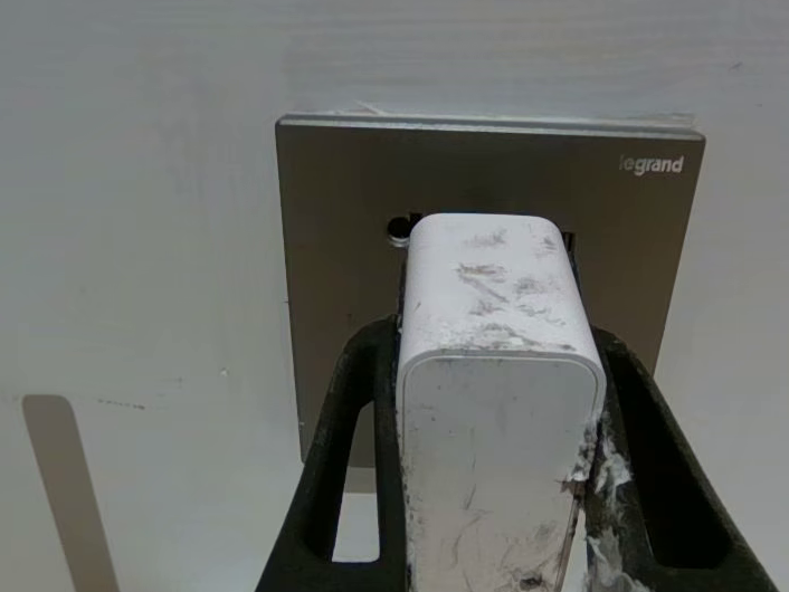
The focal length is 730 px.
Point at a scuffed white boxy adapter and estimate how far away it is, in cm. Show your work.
Position in the image: (498, 363)
Edges: (398, 410), (597, 417)
Apparent size = √((597 - 398)² + (417 - 410)²) = 199 px
Actual size ≈ 3.0 cm
Depth = focal length × actual size / apparent size = 730 × 3.0 / 199 = 11.0 cm
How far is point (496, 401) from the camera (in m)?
0.107
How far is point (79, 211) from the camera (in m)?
0.175
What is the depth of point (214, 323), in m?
0.188
